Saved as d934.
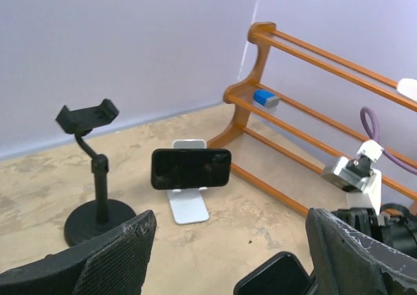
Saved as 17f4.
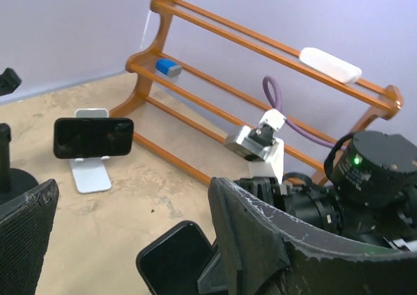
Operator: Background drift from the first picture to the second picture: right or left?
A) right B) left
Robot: B
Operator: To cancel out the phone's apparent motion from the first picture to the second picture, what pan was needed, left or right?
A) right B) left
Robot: B
